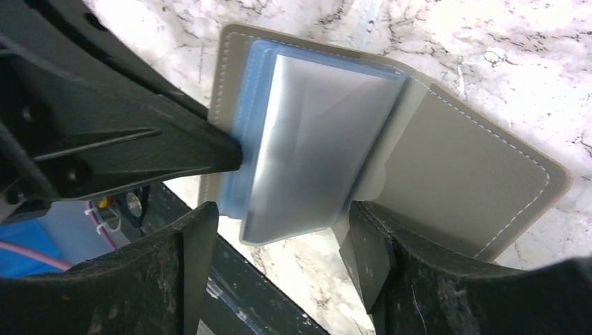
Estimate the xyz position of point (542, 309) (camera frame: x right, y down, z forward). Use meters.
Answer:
(0.032, 0.018, 0.039)

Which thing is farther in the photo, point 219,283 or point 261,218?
point 219,283

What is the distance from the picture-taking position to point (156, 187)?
1.081ft

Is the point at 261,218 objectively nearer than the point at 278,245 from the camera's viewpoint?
Yes

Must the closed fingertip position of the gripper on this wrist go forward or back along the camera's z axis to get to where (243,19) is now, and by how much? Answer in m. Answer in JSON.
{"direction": "forward", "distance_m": 0.056}

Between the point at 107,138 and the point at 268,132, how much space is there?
0.219 ft

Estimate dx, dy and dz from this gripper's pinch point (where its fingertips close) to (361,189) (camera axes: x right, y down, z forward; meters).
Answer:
(0.039, -0.008, 0.008)

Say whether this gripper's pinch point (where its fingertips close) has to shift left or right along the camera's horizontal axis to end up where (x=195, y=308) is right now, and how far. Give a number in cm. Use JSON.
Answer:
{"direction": "left", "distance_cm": 3.2}

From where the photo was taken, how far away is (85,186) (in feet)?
0.439

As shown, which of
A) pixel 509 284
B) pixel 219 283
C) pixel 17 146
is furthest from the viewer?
pixel 219 283

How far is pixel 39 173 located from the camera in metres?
0.121

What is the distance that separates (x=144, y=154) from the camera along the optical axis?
0.132 m

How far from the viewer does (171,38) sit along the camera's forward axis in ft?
0.825

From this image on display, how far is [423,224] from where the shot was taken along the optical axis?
5.26 inches

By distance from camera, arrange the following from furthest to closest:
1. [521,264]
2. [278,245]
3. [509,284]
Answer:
[278,245]
[521,264]
[509,284]

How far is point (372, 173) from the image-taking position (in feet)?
0.493

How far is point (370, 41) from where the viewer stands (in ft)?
0.528

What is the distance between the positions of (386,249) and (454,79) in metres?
0.098

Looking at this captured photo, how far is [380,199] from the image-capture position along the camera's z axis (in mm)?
148

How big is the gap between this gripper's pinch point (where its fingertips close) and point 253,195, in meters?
0.019

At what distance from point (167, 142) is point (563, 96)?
166 millimetres

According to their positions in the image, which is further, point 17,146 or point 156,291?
point 17,146

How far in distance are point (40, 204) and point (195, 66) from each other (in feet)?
0.489

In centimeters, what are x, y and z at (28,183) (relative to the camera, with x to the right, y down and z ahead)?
(-11.3, 0.6, 12.5)

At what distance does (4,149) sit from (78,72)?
45 millimetres

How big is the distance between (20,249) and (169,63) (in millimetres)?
223

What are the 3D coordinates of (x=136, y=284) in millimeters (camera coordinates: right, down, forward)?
(-38, 27, 71)
